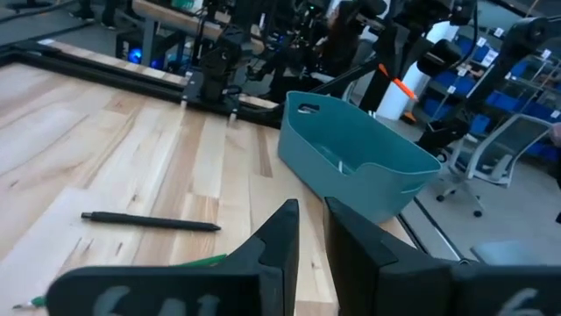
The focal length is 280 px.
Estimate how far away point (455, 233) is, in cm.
237.1
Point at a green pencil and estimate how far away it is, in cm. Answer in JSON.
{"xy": [38, 301], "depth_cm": 21.8}
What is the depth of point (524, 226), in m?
2.979
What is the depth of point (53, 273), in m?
0.243
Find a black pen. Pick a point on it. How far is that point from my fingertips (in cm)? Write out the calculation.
Where the fingertips would meet: pixel (309, 210), depth ≈ 11.0 cm
Black pen: pixel (96, 216), depth ≈ 29.9 cm
Ahead = object depth − fingertip depth = 29.9 − 11.0 = 18.9 cm
Right of the fingertips ≈ -20.8 cm
Down from the fingertips ≈ 4.0 cm
Straight-line distance = √(ahead² + right² + down²) = √(18.9² + (-20.8)² + 4.0²) = 28.4 cm
